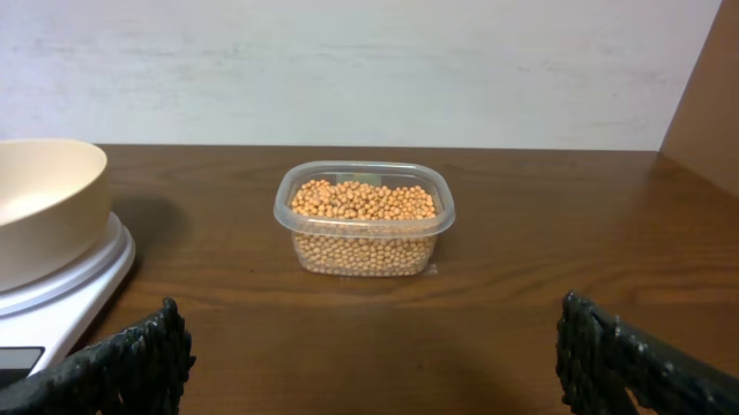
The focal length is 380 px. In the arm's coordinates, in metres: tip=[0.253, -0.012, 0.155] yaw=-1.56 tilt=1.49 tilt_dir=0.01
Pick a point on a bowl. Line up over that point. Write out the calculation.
Bowl: at (58, 203)
Spot straight below the gripper: below the image
Error right in the image ≈ -0.212 m
Error up in the image ≈ 0.156 m
Image right, in the arm's axes = (cos(yaw), sin(yaw)) = (cos(-1.56), sin(-1.56)) = (0.011, -1.000)
Image up, in the arm's axes = (-sin(yaw), cos(yaw)) = (1.000, 0.011)
Move = error right × image right + error up × image up = -0.212 × (0.011, -1.000) + 0.156 × (1.000, 0.011) = (0.154, 0.214) m
Goal = tip + move = (0.253, -0.012) + (0.154, 0.214) = (0.407, 0.202) m
Distance to move = √(0.154² + 0.214²) = 0.264 m
Lined up before the move (within 0.02 m)? 0.264 ≥ 0.02, so no
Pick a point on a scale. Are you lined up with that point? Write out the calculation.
Scale: at (50, 307)
Spot straight below the gripper: below the image
Error right in the image ≈ -0.238 m
Error up in the image ≈ 0.140 m
Image right, in the arm's axes = (cos(yaw), sin(yaw)) = (cos(-1.56), sin(-1.56)) = (0.011, -1.000)
Image up, in the arm's axes = (-sin(yaw), cos(yaw)) = (1.000, 0.011)
Move = error right × image right + error up × image up = -0.238 × (0.011, -1.000) + 0.140 × (1.000, 0.011) = (0.137, 0.240) m
Goal = tip + move = (0.253, -0.012) + (0.137, 0.240) = (0.390, 0.228) m
Distance to move = √(0.137² + 0.240²) = 0.276 m
Lined up (within 0.02 m)? 0.276 ≥ 0.02, so no
